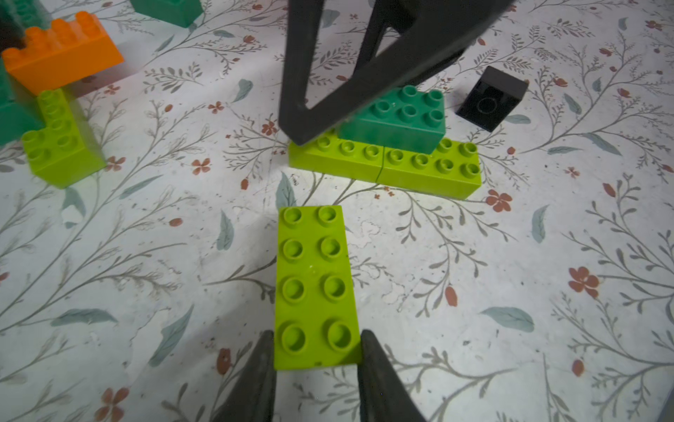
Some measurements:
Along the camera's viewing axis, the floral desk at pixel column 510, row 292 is 14 cm out.
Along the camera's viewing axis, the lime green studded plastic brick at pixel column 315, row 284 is 10 cm out.
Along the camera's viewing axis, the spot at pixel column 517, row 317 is 13 cm out.
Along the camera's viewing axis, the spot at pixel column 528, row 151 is 18 cm out.
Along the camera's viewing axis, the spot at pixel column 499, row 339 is 13 cm out.
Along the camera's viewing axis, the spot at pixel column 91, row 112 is 19 cm out.
